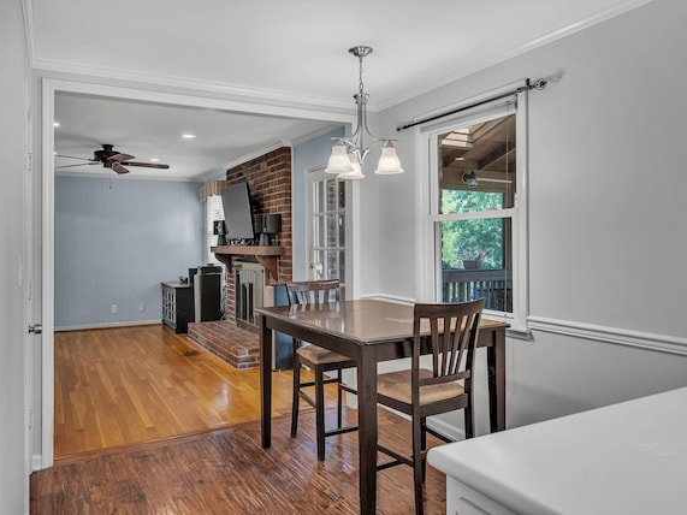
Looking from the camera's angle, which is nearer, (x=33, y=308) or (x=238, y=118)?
(x=33, y=308)

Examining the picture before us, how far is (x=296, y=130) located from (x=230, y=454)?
304cm

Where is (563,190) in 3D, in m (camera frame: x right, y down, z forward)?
(1.09, -0.33, 2.66)

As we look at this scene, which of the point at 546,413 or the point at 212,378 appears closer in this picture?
the point at 546,413

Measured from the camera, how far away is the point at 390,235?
13.0 ft

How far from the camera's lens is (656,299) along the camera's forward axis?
7.42 feet

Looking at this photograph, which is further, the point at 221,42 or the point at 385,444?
the point at 385,444

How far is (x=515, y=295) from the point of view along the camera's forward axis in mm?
2962

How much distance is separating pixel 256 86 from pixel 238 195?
2.89 m

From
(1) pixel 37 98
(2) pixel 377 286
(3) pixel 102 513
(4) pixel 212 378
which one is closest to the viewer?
(3) pixel 102 513

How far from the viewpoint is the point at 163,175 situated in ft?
26.4

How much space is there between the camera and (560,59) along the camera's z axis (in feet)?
8.75

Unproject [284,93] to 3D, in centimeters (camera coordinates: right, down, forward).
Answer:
(-41, -115, 369)

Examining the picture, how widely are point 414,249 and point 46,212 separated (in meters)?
2.31

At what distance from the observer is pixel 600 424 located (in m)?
1.23

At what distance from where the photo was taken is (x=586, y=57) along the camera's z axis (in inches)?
99.6

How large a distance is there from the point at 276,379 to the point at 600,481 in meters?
4.17

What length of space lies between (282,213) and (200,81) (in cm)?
240

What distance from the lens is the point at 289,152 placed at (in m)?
5.56

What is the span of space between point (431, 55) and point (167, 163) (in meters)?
4.88

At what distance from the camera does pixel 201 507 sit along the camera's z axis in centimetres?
251

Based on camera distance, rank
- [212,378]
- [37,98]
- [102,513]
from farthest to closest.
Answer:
1. [212,378]
2. [37,98]
3. [102,513]

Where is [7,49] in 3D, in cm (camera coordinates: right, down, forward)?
(-95, -59, 147)
